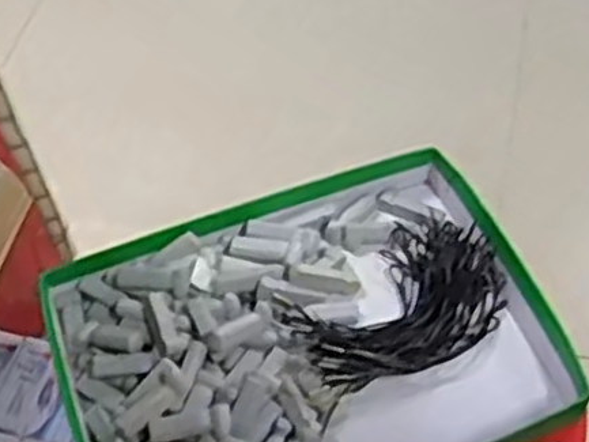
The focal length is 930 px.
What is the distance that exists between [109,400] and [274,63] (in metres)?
1.423

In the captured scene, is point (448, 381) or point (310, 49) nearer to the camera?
point (448, 381)

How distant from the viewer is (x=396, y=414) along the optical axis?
605mm

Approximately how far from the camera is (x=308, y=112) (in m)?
1.977

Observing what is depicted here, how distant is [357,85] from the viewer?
1.925 metres

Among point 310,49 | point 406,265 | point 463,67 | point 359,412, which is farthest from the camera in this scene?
point 310,49

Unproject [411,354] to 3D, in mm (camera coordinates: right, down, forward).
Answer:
(77, 88, 609)

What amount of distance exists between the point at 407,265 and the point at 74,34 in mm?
1426

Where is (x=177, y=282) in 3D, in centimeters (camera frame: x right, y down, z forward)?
(-7.8, 4.1, 63.2)

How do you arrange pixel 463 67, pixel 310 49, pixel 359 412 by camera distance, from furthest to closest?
pixel 310 49 > pixel 463 67 > pixel 359 412

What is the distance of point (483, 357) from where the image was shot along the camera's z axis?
2.067 feet

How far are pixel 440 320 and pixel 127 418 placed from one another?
21.2 centimetres

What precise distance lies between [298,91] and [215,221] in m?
1.341

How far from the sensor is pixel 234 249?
2.183 ft

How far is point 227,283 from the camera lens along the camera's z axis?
639 millimetres

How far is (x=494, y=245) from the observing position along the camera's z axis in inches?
25.99

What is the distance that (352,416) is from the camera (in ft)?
1.972

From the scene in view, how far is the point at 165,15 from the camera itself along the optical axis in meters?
1.941

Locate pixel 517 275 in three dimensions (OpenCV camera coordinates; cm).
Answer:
(15.5, 3.8, 64.1)

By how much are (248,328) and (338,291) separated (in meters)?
0.072

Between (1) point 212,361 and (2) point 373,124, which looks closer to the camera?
(1) point 212,361

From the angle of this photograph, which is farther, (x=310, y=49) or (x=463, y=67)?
(x=310, y=49)

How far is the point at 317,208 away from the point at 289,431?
0.175 meters
